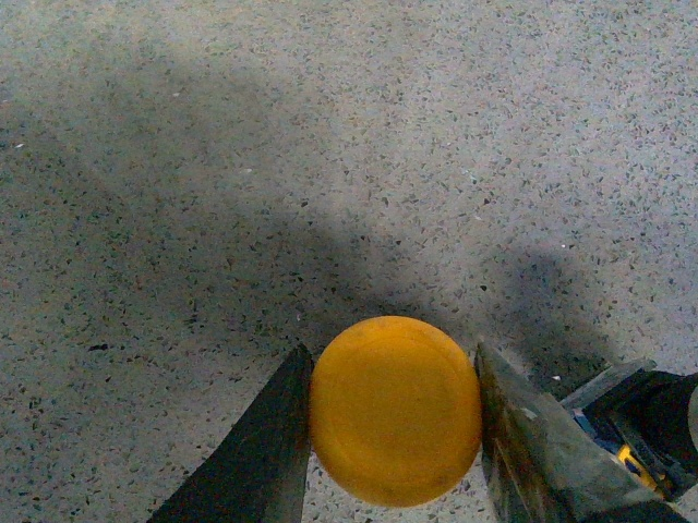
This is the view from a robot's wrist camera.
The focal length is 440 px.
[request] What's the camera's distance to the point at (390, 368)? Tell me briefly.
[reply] Looking through the camera, the point at (390, 368) is about 8.9 cm away.
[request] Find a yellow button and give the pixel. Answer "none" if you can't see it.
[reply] (395, 410)
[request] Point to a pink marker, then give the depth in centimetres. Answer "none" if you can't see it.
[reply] none
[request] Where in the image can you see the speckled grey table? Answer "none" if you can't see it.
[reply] (274, 163)
